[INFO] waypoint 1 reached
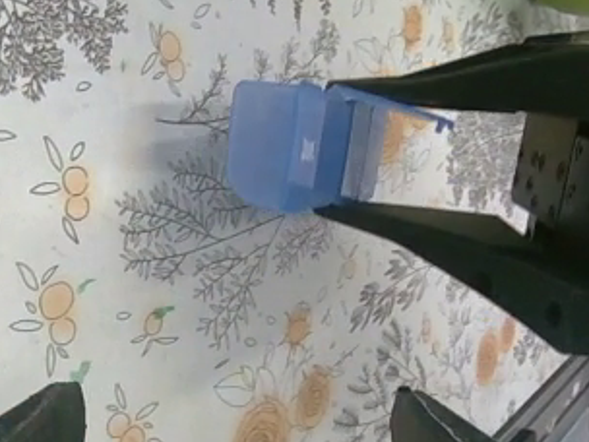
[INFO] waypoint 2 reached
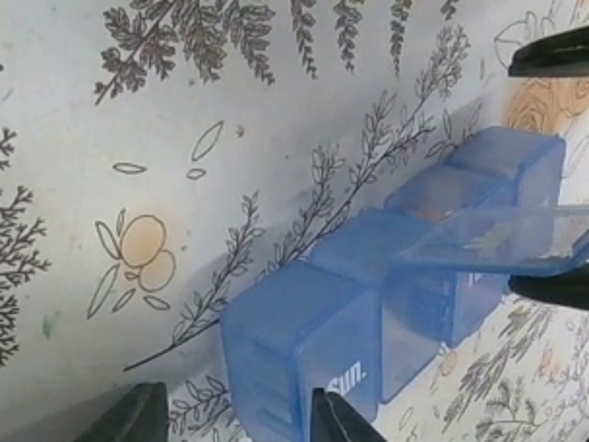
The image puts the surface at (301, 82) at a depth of 15.6 cm.
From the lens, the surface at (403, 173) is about 19.7 cm away.
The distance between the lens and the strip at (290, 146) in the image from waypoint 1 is 23.5 cm.
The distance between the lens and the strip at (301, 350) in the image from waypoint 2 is 14.0 cm.
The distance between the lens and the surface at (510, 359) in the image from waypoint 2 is 30.0 cm.
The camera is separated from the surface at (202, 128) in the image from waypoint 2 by 13.8 cm.
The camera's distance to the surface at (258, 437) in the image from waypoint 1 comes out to 31.2 cm.
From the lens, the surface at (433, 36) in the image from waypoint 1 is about 42.8 cm away.
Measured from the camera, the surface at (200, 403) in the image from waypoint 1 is 28.0 cm away.
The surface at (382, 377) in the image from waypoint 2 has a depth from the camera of 16.8 cm.
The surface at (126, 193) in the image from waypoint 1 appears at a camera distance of 24.7 cm.
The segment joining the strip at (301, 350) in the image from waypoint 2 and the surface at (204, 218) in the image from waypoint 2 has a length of 3.1 cm.
